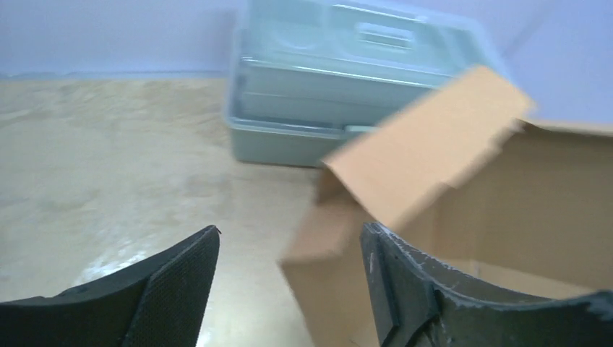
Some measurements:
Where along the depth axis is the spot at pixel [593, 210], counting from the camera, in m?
roughly 0.328 meters
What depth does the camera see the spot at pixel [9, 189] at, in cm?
roughly 41.2 centimeters
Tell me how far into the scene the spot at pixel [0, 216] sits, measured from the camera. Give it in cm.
roughly 39.4 centimeters
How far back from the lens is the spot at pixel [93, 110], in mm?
roughly 503 millimeters
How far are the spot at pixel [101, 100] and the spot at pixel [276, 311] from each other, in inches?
roughly 17.5 inches
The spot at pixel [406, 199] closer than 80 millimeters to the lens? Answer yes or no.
no
